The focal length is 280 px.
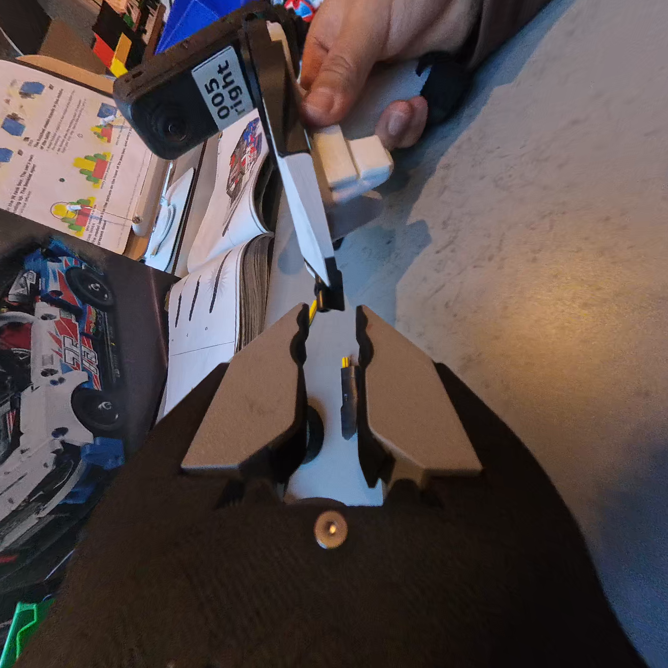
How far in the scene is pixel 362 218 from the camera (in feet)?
0.58

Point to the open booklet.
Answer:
[213, 307]

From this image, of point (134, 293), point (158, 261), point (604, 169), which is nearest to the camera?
point (604, 169)

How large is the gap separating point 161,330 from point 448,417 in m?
0.43

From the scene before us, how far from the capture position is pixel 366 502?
0.17 metres

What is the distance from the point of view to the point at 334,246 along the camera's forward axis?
0.23 meters

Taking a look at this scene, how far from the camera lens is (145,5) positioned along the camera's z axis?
149.42 inches

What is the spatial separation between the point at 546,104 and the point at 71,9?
8.09 m

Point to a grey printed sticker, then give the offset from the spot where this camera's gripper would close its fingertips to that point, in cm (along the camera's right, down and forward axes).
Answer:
(222, 88), offset (-7.2, -14.4, 2.9)

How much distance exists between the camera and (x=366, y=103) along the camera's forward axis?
178 millimetres

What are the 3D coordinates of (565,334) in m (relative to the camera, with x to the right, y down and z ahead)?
(0.102, 0.000, 0.123)

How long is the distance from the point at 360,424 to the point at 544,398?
0.10 metres

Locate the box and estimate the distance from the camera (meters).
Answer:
(72, 361), 0.331 meters

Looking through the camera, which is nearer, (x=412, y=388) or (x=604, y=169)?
(x=412, y=388)

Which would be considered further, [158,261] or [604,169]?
[158,261]

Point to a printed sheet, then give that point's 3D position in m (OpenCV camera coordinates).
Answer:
(72,151), at (-0.405, -0.282, 0.434)

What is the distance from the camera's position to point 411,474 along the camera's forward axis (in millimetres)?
64

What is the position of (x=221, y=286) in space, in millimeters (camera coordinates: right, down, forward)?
(-115, -49, 287)

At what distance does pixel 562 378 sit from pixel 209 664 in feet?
0.47

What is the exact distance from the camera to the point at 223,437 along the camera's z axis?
0.07 m

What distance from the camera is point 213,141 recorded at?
0.53 meters
